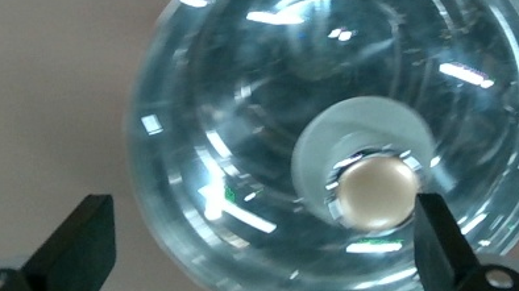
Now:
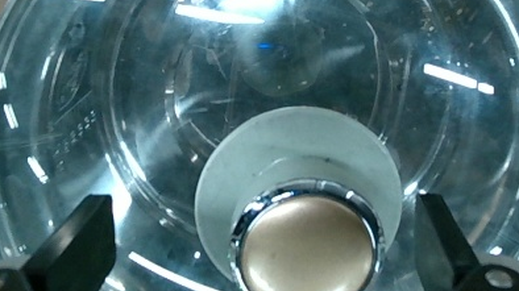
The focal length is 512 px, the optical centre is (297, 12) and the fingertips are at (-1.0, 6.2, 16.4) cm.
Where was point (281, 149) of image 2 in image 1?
[357, 125]
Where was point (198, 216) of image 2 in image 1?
[300, 170]
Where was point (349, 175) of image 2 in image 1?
[403, 144]
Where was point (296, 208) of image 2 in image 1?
[372, 164]
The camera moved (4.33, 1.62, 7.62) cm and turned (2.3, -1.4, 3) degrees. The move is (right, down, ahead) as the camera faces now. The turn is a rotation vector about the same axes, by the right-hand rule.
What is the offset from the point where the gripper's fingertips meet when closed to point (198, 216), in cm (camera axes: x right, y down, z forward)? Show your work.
Same point in image 1: (300, 170)
Lens distortion: small
Corrected for the turn = (300, 170) rotated by (-2.3, 1.4, -3) degrees = (322, 192)
Shift in x = 322 - 198 = 124 px
Pixels from centre = 322 - 297 = 25 px
Depth = (focal length × move right - pixels from centre × move ahead) / shift = (512 × 4.33 - 25 × 7.62) / 124 = (2216.96 - 190.5) / 124 = 2026.46 / 124 = 16.3 cm
Right of the camera = (x - centre x) × depth / focal length = (198 - 297) × 16.3 / 512 = -3.2 cm
Down from the camera = (y - centre y) × depth / focal length = (216 - 12) × 16.3 / 512 = 6.5 cm
From the fingertips = (right, down, depth) - fingertips = (-3.2, 6.5, 16.3) - (-1.0, 6.2, 16.4) = (-2.2, 0.3, -0.1) cm
Between the fingers? maybe
